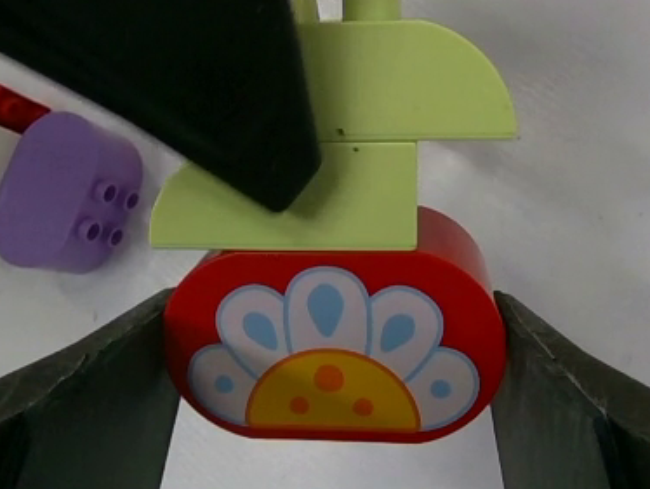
Question: am i right that the surface at (332, 44) is further from camera than the surface at (588, 54)
True or false?
Answer: false

Question: Not the pixel distance, the real one: how far is the surface at (649, 160) from the surface at (47, 157)? Answer in a sentence.
Answer: The distance of the surface at (649, 160) from the surface at (47, 157) is about 8.9 inches.

Question: Depth to the surface at (47, 157), please. Answer in a sentence.
Answer: From where the picture was taken, the surface at (47, 157) is about 10.6 inches away.

Question: What distance separates the surface at (252, 357) from the surface at (228, 214)? Answer in a sentence.
Answer: The distance from the surface at (252, 357) to the surface at (228, 214) is 1.1 inches.

